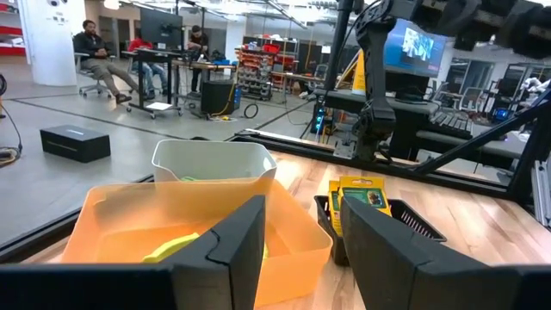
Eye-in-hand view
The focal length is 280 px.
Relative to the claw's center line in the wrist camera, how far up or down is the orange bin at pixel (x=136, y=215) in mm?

148 millimetres down.

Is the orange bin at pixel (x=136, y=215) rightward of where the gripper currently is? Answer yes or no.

No

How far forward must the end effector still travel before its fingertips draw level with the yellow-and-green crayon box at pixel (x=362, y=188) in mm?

Something like 277 millimetres.

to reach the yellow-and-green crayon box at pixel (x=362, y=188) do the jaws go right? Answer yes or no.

Yes

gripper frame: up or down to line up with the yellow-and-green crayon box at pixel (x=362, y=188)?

The gripper should go down.

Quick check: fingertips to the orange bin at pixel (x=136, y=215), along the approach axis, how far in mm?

About 231 millimetres, forward only.

